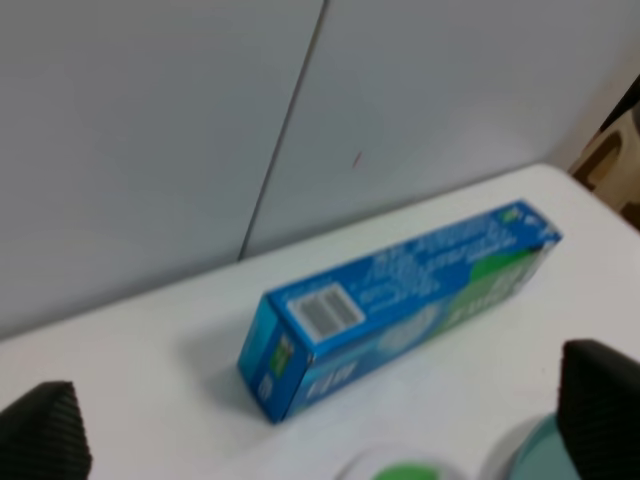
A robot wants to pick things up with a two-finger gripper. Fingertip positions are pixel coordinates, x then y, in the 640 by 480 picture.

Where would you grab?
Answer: [[341, 262], [478, 334]]

